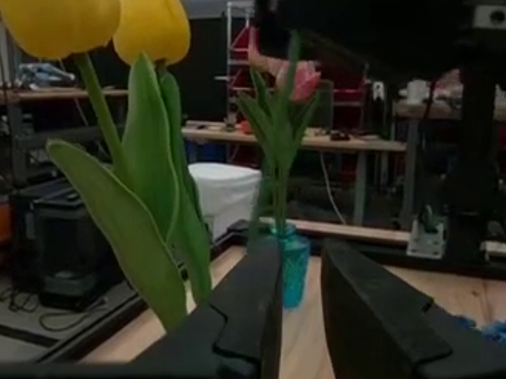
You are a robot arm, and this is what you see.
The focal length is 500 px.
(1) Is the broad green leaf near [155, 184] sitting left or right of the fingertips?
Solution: Left.
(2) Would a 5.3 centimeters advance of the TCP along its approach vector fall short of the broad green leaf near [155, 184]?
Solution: Yep.
